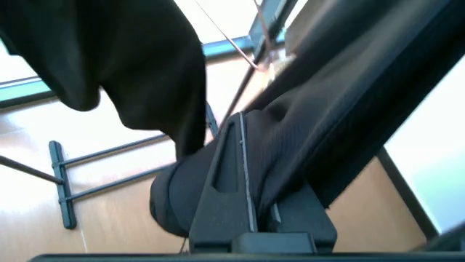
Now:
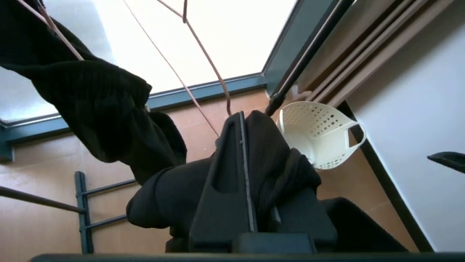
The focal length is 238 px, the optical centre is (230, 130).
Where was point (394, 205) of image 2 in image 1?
[383, 164]
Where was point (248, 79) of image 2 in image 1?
[234, 42]
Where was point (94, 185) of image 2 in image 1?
[71, 155]
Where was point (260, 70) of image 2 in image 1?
[247, 33]
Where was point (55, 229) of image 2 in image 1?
[31, 202]
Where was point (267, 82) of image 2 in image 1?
[253, 45]
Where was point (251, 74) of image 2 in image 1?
[237, 37]
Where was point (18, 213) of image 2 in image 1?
out of view
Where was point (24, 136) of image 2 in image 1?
out of view
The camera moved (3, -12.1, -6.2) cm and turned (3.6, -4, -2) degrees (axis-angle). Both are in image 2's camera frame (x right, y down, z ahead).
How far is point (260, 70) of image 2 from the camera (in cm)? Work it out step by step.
Same point in image 1: (247, 33)
Lens distortion: small
Without the rotation = (247, 33) rotated by (-3.6, 4, 2) degrees = (266, 50)
Parallax in y = 50 - 70 = -20 px
Pixels from centre = 50 - 130 = -80 px
Depth = (focal length · move down - pixels from centre · move ahead) / parallax = (238 · (-12.1) - (-80) · (-6.2)) / (-20) = (-2879.8 - 496) / (-20) = -3375.8 / (-20) = 168.8 cm
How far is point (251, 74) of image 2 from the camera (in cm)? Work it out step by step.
Same point in image 1: (237, 37)
Lens distortion: small
Without the rotation = (237, 37) rotated by (-3.6, 4, 2) degrees = (256, 54)
Parallax in y = 54 - 74 = -20 px
Pixels from centre = 54 - 130 = -76 px
Depth = (focal length · move down - pixels from centre · move ahead) / parallax = (238 · (-12.1) - (-76) · (-6.2)) / (-20) = (-2879.8 - 471.2) / (-20) = -3351 / (-20) = 167.6 cm
